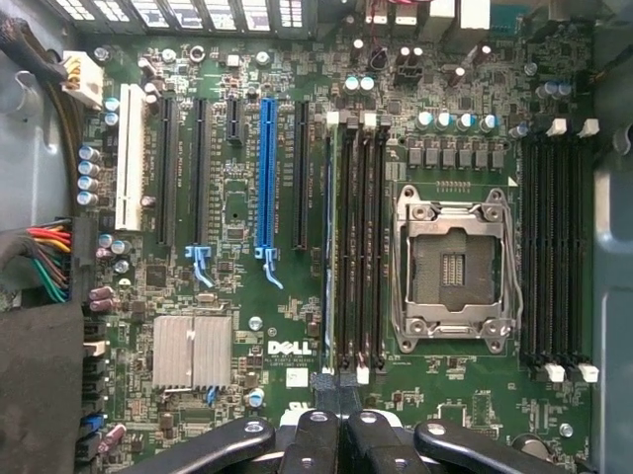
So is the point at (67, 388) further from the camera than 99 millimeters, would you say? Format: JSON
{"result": true}
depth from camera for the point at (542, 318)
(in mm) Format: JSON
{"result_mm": 240}
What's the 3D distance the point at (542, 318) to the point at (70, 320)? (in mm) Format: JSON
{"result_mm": 273}
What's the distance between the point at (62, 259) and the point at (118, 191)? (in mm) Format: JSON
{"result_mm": 48}
